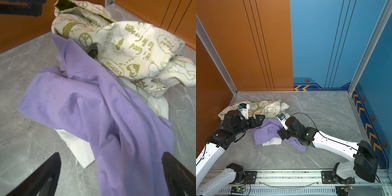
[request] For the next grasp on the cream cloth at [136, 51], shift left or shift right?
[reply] right
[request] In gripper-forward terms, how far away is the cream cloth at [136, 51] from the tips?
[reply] roughly 166 millimetres
